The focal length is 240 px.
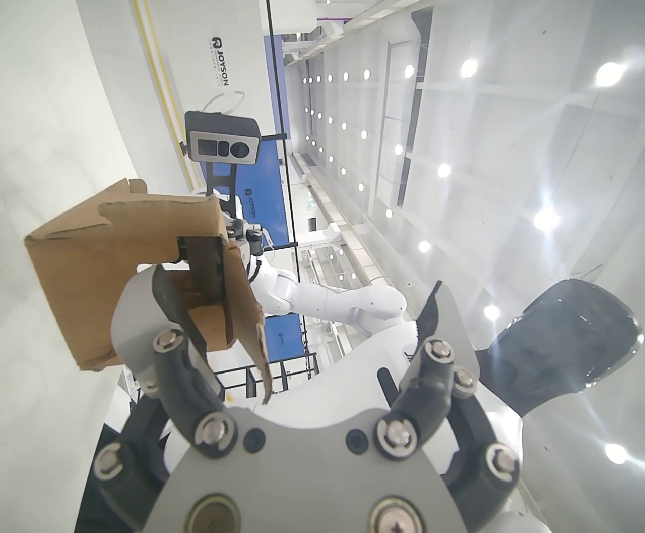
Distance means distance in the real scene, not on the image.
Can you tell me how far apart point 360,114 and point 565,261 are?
509.7cm

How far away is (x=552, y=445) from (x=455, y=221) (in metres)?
3.86

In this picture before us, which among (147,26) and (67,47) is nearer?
(67,47)

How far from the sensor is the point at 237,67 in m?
2.23

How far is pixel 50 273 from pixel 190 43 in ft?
9.94

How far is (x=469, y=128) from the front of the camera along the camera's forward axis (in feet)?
12.10

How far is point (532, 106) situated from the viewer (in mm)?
2901

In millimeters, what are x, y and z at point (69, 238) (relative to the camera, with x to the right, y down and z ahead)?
(-100, -14, 95)

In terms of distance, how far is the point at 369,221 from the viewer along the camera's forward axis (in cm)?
631.5

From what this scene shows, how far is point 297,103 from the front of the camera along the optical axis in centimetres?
700.0

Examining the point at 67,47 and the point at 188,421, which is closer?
the point at 188,421

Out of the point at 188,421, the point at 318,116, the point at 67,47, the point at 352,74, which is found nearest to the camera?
the point at 188,421

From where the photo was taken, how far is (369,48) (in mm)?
4955

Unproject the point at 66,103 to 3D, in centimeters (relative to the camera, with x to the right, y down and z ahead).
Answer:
(-37.7, -26.2, 33.7)

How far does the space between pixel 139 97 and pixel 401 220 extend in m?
4.96

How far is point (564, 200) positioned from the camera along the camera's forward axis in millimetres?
2916

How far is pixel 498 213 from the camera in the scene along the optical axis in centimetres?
361.6

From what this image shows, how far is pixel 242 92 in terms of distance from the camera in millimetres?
2367

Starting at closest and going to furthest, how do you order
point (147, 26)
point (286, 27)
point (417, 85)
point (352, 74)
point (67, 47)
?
point (67, 47) → point (147, 26) → point (286, 27) → point (417, 85) → point (352, 74)

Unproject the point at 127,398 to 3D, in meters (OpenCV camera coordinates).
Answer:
(-0.582, 0.411, 0.743)

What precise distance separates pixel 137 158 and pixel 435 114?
4.70m

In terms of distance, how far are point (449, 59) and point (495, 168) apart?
197.0 centimetres

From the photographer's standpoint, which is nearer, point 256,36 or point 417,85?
point 256,36
